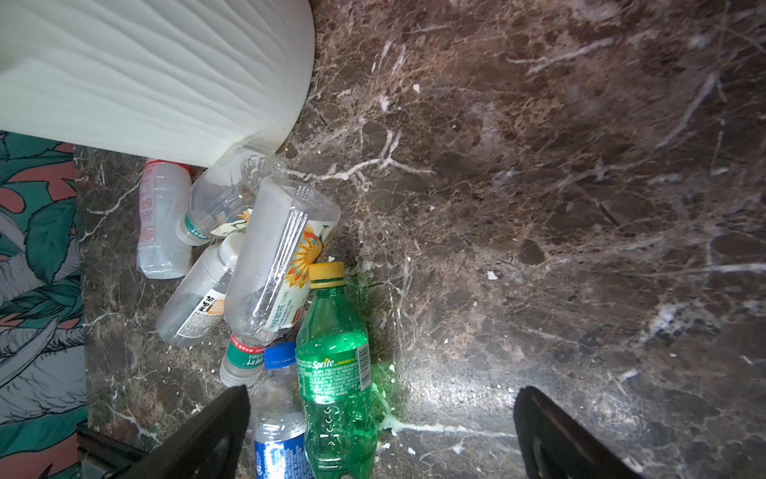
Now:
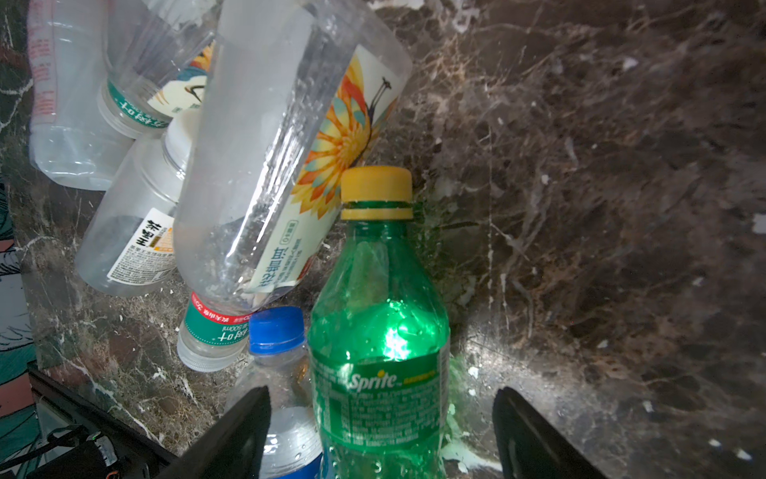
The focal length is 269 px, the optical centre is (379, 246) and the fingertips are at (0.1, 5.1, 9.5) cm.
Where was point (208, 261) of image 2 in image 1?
[243, 315]
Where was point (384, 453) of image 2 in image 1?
[330, 402]
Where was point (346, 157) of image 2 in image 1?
[310, 258]
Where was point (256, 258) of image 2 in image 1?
[269, 311]
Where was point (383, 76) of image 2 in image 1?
[323, 224]
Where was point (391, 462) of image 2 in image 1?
[334, 407]
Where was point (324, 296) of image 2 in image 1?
[302, 328]
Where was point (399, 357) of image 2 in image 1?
[335, 351]
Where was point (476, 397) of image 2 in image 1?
[395, 383]
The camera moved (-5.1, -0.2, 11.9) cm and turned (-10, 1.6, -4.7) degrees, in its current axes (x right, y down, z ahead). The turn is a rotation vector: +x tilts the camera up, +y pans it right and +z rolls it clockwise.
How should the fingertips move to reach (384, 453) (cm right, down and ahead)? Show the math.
Same point in image 1: (330, 402)
Lens distortion: small
Corrected for the turn = (330, 402) rotated by (10, -1.6, 4.7) degrees = (316, 341)
Parallax in y = 341 - 453 = -112 px
Pixels from centre = 341 - 246 = 95 px
Depth = (focal length × move down - pixels from centre × move ahead) / parallax = (269 × (-0.2) - 95 × 11.9) / (-112) = (-53.8 - 1130.5) / (-112) = -1184.3 / (-112) = 10.6 cm
Right of the camera ≈ 0.2 cm
Down from the camera ≈ 7.6 cm
Offset = (right, down, depth) - fingertips = (0.2, 7.6, 10.6) - (0.1, 5.1, 9.5) = (0.1, 2.5, 1.1) cm
Between the fingers? no
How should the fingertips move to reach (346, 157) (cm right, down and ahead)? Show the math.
Same point in image 1: (310, 258)
Lens distortion: small, but non-square pixels can throw off triangulation
Depth ≈ 11.2 cm
Right of the camera ≈ -1.4 cm
Down from the camera ≈ -3.4 cm
Offset = (right, down, depth) - fingertips = (-1.4, -3.4, 11.2) - (0.1, 5.1, 9.5) = (-1.5, -8.5, 1.7) cm
Between the fingers? no
